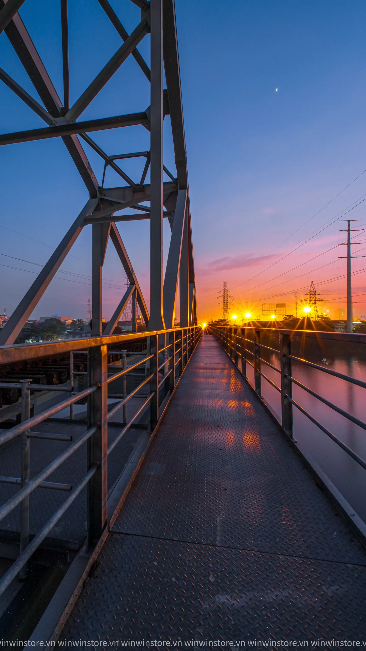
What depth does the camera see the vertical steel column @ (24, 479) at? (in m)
about 1.660 m
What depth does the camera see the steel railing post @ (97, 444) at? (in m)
about 1.971 m
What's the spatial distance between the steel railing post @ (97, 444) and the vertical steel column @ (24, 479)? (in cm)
about 44.1 cm
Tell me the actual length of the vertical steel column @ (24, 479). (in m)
about 1.118 m
